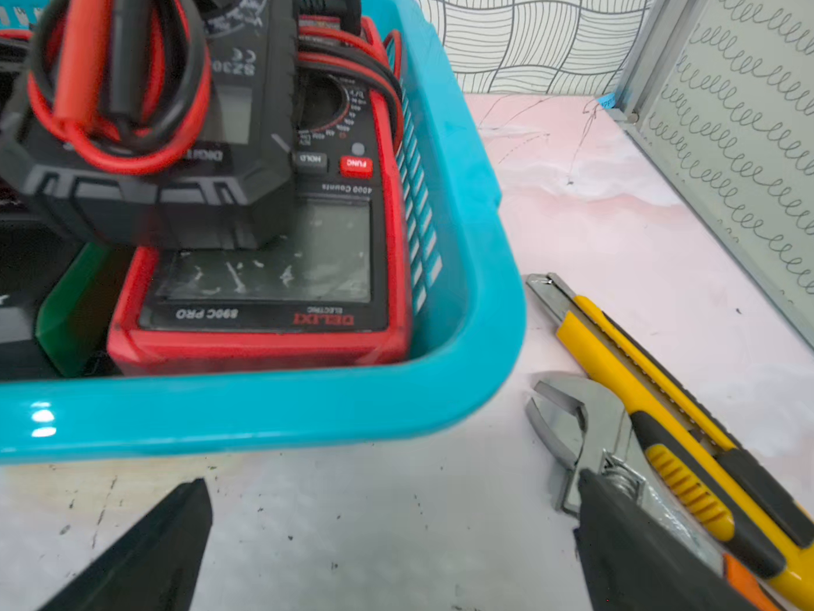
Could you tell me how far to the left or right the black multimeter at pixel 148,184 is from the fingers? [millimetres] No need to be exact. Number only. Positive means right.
-55
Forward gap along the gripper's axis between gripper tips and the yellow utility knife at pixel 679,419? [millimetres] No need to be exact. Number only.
68
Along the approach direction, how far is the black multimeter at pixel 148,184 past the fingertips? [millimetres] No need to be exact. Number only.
26
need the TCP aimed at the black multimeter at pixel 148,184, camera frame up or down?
up
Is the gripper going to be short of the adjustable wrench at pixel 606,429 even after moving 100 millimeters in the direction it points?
no
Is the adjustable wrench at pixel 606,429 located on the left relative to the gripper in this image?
no
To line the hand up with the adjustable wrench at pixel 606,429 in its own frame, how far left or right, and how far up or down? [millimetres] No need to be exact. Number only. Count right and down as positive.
94, 42
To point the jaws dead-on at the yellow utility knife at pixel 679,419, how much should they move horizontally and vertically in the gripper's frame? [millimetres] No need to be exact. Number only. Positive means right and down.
130, 43
